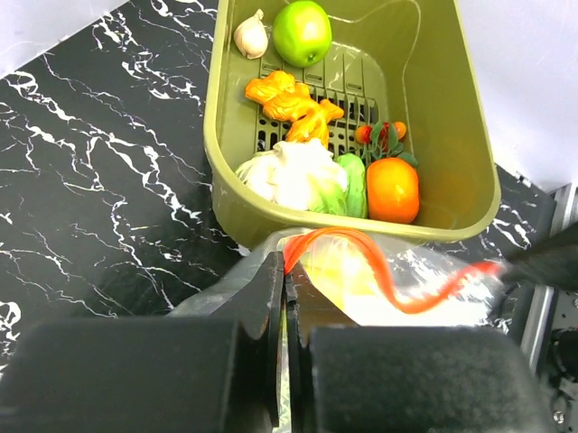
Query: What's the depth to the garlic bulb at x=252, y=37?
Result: Around 18.1 inches.
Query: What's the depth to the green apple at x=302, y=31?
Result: Around 17.6 inches.
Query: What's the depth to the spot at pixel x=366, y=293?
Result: Around 9.0 inches.
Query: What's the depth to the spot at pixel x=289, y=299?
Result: Around 3.9 inches.
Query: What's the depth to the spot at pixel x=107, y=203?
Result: Around 15.3 inches.
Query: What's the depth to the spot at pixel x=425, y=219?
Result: Around 16.1 inches.
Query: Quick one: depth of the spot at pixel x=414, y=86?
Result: The camera is 18.7 inches from the spot at pixel x=414, y=86.
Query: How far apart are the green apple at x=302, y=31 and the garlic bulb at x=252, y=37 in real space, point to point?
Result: 2.6 inches or so.
